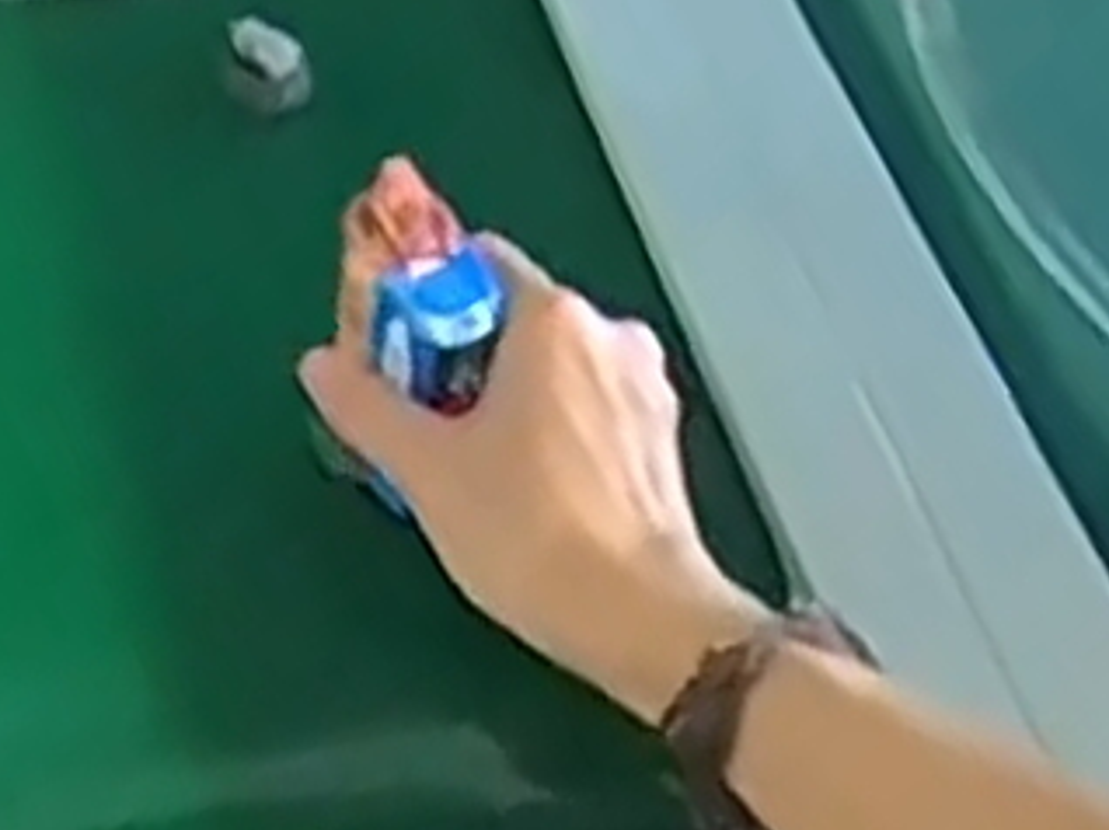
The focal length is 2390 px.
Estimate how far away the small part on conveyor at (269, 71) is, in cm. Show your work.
Opposite edges: (260, 16), (260, 115)
Physical size ≈ 3.2 cm
Apparent size = 115 − 16 = 99 px
Depth = focal length × physical size / apparent size = 2390 × 3.2 / 99 = 77.3 cm
